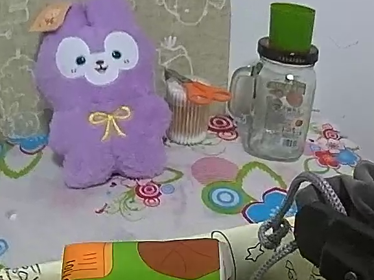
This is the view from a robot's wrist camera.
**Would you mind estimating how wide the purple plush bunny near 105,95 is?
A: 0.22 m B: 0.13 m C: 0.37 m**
B

